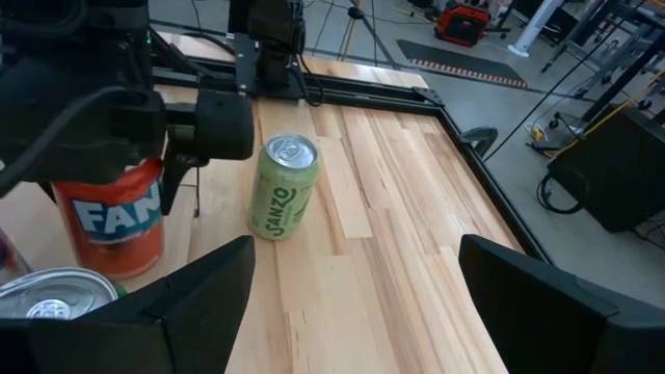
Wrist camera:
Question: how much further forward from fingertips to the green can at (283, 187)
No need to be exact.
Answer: The green can at (283, 187) is 22 cm ahead.

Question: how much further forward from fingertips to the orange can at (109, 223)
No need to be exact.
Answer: The orange can at (109, 223) is 11 cm ahead.

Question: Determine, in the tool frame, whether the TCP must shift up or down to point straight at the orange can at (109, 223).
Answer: Move down.

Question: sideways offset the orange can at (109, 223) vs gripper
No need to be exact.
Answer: 16 cm left or so.

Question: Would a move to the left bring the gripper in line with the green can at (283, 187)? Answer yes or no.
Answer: yes

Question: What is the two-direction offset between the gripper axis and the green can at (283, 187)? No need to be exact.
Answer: The gripper should go 6 cm left and 6 cm down.

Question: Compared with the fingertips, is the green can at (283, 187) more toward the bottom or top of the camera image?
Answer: The green can at (283, 187) is closer to the top edge than the fingertips.

